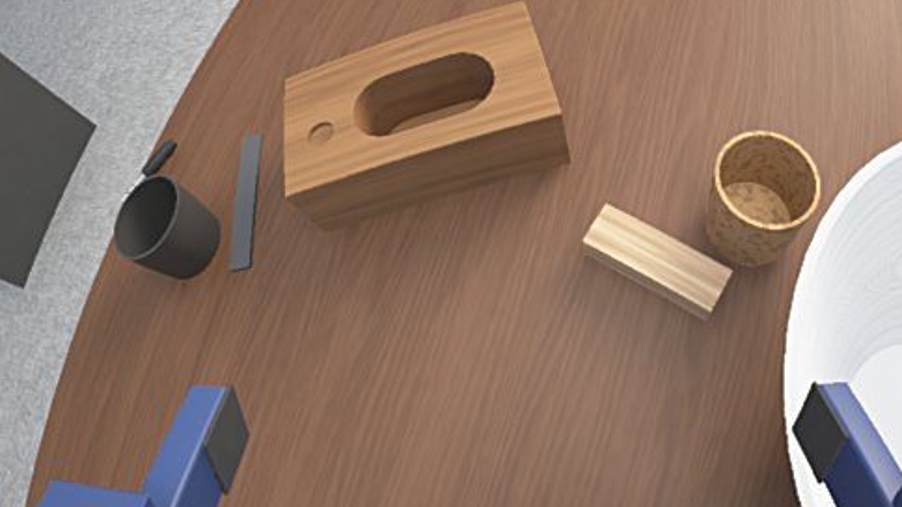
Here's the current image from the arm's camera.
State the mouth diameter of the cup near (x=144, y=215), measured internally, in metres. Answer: 0.056
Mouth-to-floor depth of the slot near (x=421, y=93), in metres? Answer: 0.046
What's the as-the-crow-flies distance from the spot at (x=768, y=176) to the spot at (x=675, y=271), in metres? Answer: 0.077
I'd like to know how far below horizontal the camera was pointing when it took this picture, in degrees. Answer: 63
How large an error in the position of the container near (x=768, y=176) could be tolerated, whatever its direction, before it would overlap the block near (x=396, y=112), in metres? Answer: 0.080
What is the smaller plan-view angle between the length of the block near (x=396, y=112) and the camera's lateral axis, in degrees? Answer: 9
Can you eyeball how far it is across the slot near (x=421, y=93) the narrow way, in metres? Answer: 0.044
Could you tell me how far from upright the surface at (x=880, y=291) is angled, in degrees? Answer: 29
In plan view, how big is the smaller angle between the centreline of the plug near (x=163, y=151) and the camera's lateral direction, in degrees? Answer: 44
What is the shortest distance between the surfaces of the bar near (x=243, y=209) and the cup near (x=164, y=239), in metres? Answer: 0.012
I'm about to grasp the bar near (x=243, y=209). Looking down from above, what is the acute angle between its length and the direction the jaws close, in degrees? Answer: 85
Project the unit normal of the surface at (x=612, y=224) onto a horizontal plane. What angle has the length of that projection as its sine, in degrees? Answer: 0
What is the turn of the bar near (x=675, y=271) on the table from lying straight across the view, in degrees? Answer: 35
